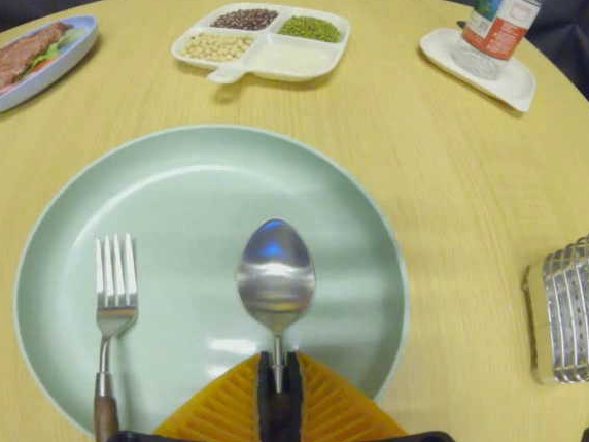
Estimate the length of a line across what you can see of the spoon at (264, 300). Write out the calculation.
True span: about 3.2 cm
Edge pixels: (239, 292), (303, 313)
Span in pixels = sqrt((303 - 239)^2 + (313 - 292)^2) = 67 px
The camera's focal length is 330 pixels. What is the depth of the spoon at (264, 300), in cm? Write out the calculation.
Depth = focal length * true span / span in pixels = 330 * 3.2 / 67 = 15.8 cm
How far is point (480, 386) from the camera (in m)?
0.133
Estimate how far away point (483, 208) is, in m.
0.201
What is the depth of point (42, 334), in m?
0.121
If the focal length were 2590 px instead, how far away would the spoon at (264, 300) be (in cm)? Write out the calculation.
Depth = focal length * true span / span in pixels = 2590 * 3.2 / 67 = 123.7 cm
